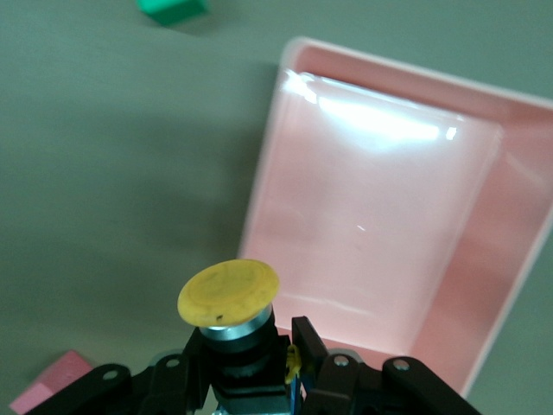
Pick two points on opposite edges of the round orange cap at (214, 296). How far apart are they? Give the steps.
Real span ≈ 3.9 cm
Endpoints: (177, 306), (279, 281)
Apparent span = √((279 − 177)² + (306 − 281)²) = 105 px
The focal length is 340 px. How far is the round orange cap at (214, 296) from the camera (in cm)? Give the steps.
Depth = focal length × real span ÷ apparent span = 340 × 3.9 ÷ 105 = 12.6 cm
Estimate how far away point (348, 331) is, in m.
0.423
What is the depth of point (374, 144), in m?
0.361
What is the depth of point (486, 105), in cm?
29.8
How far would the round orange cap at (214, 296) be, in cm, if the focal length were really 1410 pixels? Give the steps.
Depth = focal length × real span ÷ apparent span = 1410 × 3.9 ÷ 105 = 52.4 cm
